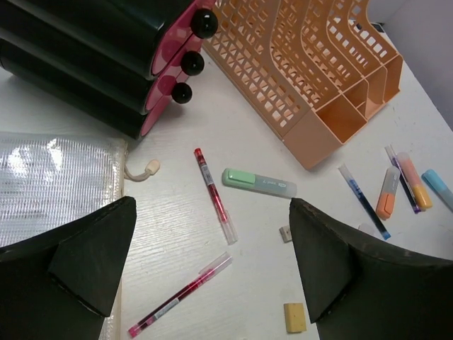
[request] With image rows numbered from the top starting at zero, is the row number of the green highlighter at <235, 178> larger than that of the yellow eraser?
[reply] no
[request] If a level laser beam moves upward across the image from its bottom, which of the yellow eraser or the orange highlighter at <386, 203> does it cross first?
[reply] the yellow eraser
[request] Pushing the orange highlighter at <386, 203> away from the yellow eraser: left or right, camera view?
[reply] right
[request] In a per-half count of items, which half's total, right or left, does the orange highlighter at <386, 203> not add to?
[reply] left
